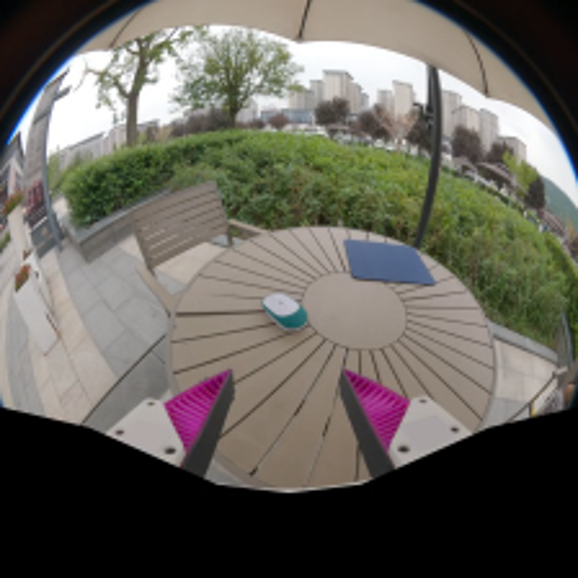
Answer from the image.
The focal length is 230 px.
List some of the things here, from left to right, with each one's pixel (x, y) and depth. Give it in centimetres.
brown slatted chair: [181, 220], 90.9 cm
white and teal mouse: [287, 313], 40.8 cm
dark blue mouse pad: [398, 264], 59.6 cm

